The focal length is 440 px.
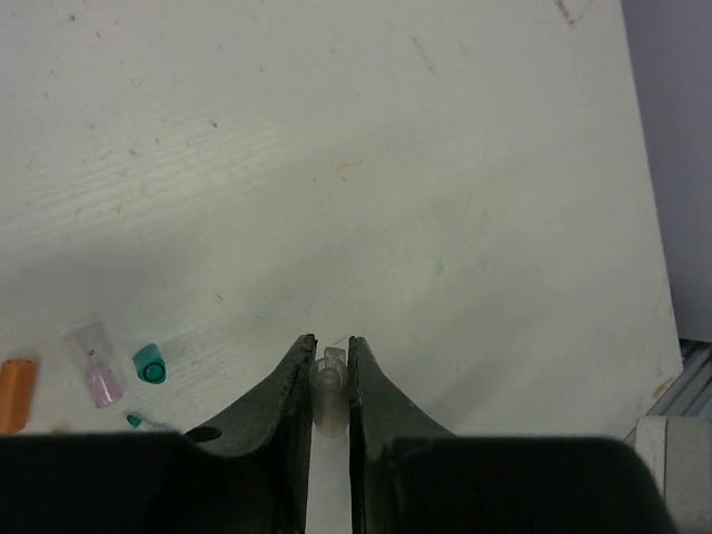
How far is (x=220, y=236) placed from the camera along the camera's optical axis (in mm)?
237

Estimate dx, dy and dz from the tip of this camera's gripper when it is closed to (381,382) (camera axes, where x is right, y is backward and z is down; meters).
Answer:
(0.012, 0.048, 0.001)

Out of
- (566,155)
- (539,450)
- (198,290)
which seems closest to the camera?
(539,450)

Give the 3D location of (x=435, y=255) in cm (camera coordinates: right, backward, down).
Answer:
(5.3, -31.6, -1.1)

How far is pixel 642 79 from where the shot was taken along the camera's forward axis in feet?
1.538

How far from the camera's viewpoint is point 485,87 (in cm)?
33.1

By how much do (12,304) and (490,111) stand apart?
12.74 inches

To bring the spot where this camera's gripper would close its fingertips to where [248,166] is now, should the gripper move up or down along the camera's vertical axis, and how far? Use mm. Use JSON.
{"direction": "up", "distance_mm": 83}

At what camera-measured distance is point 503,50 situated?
0.338 metres

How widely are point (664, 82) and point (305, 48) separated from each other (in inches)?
16.34

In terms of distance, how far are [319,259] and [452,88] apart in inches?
6.38

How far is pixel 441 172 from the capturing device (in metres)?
0.313

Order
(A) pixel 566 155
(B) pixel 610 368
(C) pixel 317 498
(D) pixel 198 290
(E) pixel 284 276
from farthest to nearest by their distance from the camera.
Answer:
(B) pixel 610 368, (A) pixel 566 155, (C) pixel 317 498, (E) pixel 284 276, (D) pixel 198 290

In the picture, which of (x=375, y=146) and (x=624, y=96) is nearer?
(x=375, y=146)

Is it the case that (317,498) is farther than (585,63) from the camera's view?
No

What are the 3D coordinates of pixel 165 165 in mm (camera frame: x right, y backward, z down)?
(-101, -221, -54)

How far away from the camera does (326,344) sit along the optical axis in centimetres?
27.5

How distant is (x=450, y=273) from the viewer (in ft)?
1.062

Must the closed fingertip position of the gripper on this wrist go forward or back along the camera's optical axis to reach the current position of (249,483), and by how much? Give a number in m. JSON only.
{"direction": "back", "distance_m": 0.100}

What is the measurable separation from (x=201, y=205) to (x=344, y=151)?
0.094 meters

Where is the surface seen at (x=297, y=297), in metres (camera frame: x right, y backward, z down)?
(-0.040, -0.263, 0.016)

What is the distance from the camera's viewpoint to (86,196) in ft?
0.670

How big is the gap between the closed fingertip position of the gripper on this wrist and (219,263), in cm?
11.8

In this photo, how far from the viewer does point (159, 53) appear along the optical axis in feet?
0.710

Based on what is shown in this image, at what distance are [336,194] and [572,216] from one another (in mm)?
242

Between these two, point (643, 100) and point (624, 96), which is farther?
point (643, 100)

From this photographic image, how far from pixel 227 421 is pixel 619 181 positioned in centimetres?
46.6
